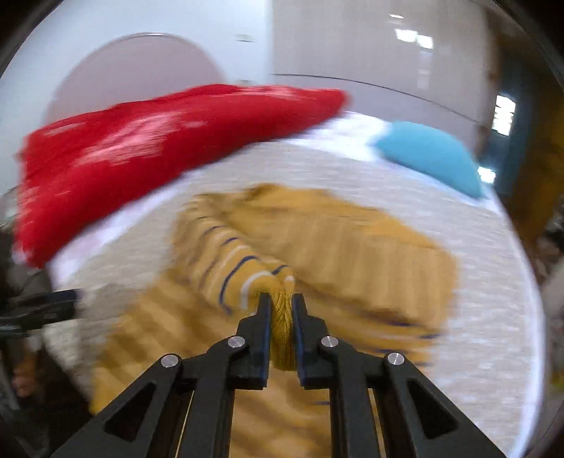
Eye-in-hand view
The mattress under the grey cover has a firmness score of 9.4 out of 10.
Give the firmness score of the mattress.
9.4 out of 10
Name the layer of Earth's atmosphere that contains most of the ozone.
the stratosphere
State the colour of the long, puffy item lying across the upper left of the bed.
It is red.
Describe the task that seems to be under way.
folding a garment on a bed
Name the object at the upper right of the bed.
a pillow
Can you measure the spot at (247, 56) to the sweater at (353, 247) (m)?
2.121
